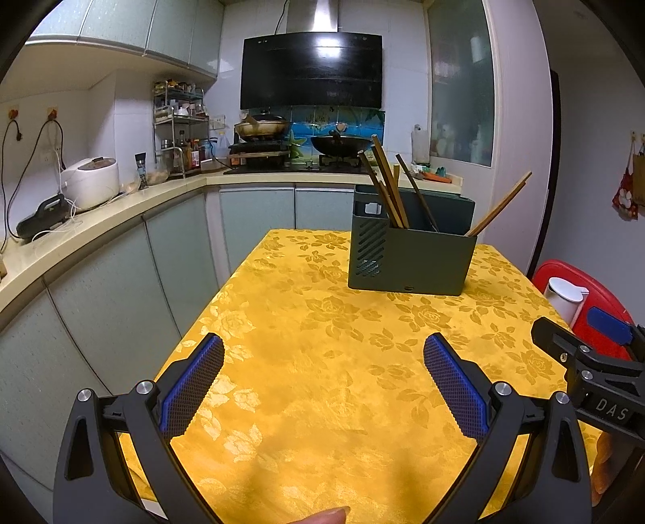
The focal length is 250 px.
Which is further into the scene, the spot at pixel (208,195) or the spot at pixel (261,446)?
spot at pixel (208,195)
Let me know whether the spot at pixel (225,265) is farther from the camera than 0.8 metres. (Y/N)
Y.
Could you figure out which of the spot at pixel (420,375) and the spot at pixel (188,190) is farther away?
spot at pixel (188,190)
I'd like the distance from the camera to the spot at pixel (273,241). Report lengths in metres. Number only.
0.595
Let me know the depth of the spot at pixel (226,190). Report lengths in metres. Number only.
1.051
